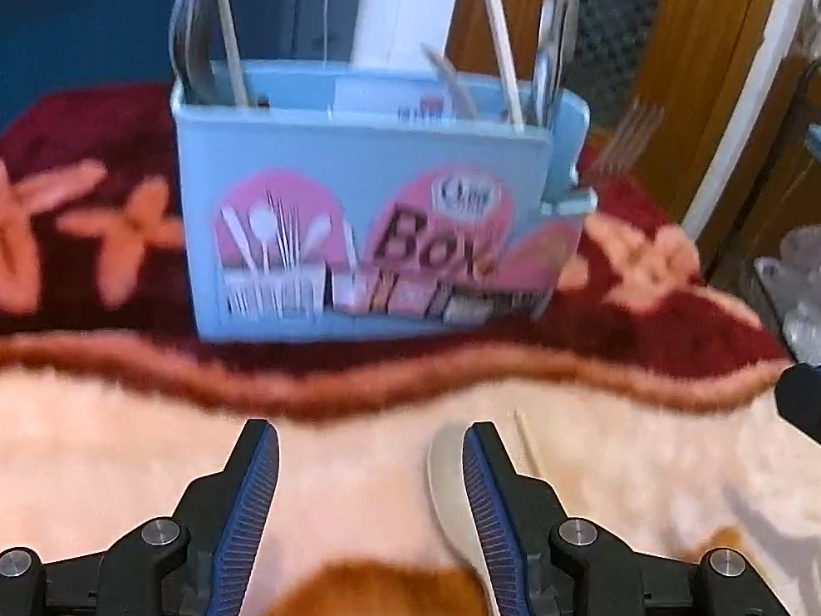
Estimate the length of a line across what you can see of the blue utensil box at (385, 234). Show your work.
Physical size ≈ 12.4 cm
Edge pixels: (380, 72), (389, 337)
Size in pixels = √((389 - 380)² + (337 - 72)²) = 265 px
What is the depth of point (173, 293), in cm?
24.3
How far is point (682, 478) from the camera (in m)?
0.199
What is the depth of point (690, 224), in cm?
135.0
